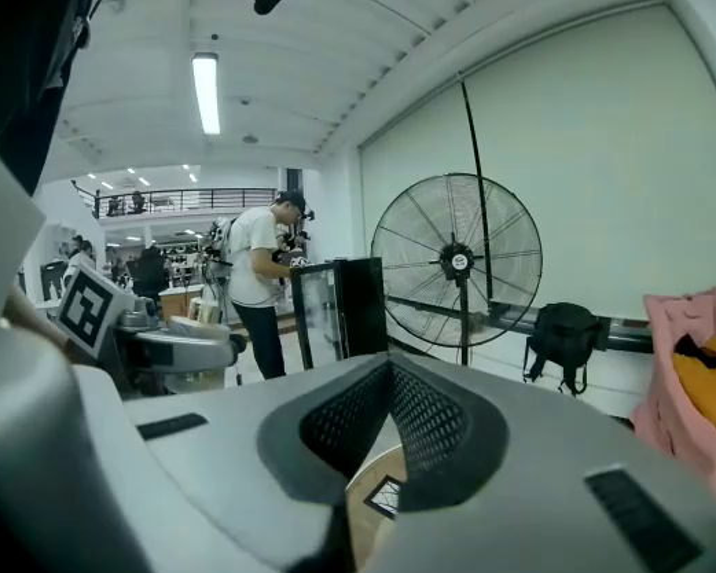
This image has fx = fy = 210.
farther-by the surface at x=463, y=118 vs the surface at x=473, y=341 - 0.40 metres
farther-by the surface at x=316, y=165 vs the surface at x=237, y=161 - 0.60 metres
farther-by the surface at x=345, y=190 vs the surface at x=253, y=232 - 1.59 metres
